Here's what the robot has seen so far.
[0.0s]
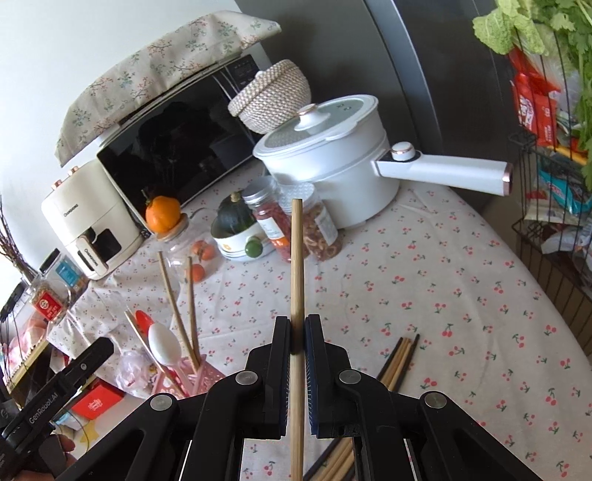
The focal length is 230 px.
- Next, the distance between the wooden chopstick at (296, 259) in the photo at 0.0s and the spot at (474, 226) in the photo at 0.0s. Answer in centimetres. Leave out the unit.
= 34.5
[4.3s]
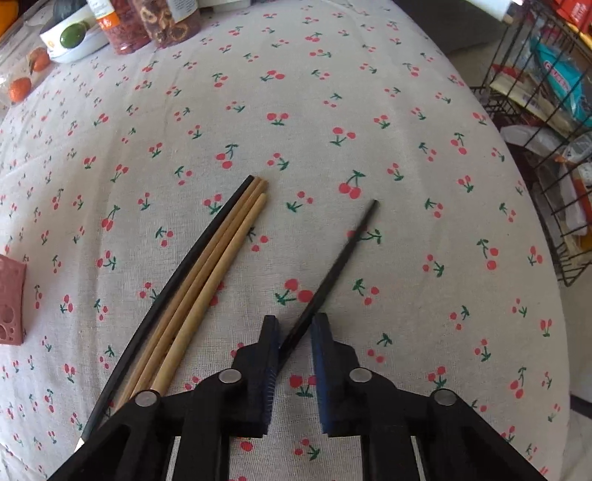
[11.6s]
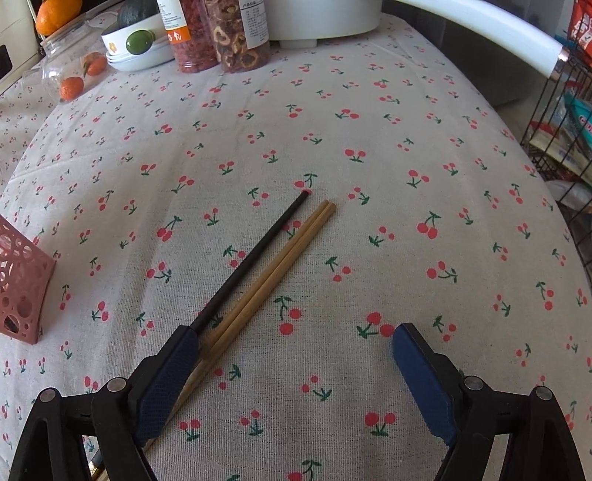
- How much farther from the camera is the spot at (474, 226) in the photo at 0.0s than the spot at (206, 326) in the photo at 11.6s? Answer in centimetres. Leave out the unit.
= 22.8
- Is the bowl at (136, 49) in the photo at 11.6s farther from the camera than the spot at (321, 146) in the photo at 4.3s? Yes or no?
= yes
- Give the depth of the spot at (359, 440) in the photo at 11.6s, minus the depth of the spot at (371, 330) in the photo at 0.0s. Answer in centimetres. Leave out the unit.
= -22.8
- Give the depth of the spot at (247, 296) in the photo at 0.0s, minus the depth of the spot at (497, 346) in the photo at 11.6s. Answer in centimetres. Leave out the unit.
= 36.8
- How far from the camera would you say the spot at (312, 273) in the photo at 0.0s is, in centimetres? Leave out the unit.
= 44.8
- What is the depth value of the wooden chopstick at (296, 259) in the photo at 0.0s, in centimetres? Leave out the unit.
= 14.0
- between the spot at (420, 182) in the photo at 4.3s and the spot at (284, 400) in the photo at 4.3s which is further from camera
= spot at (420, 182) in the photo at 4.3s
